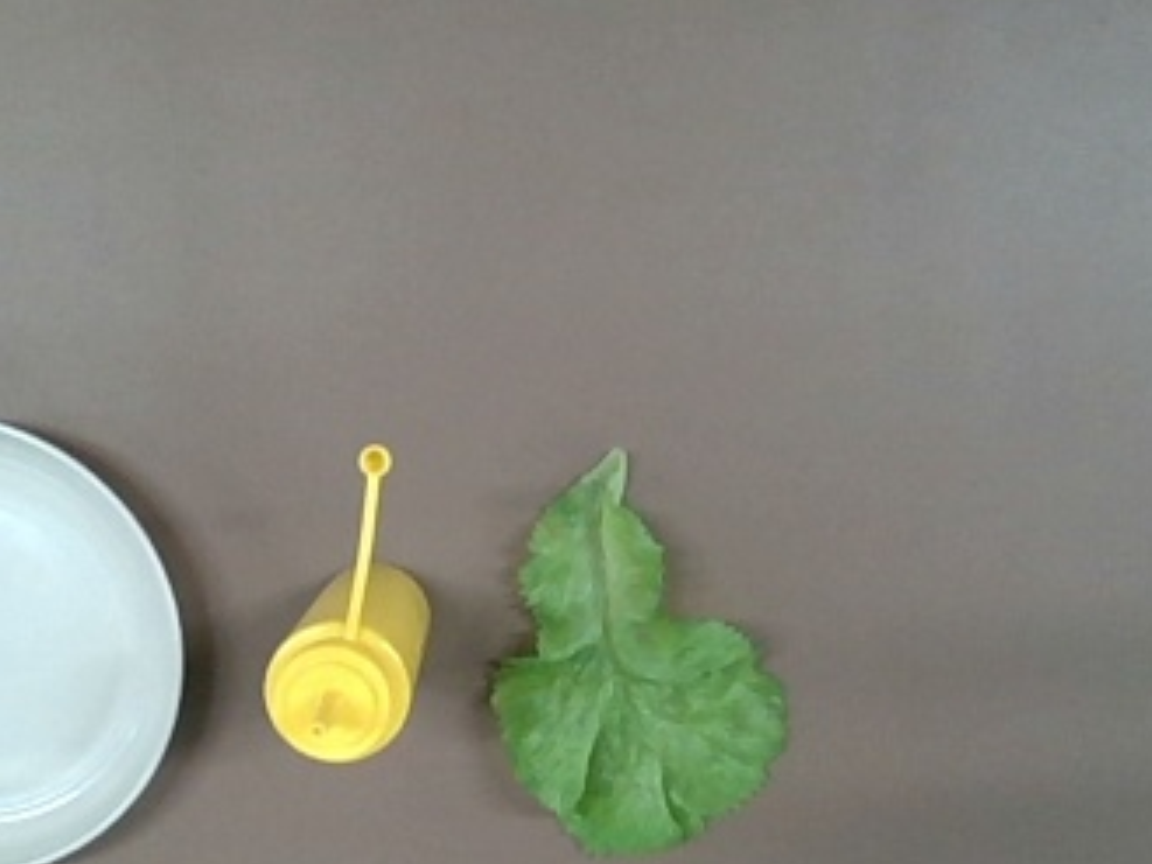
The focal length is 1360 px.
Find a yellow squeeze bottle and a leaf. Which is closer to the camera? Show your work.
Yellow squeeze bottle: pixel (348, 669), depth ≈ 43.0 cm
Leaf: pixel (642, 722), depth ≈ 57.4 cm
Compare the depths: 43.0 < 57.4
Closer to the camera: yellow squeeze bottle
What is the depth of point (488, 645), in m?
0.583
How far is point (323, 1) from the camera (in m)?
0.541
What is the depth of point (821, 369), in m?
0.560
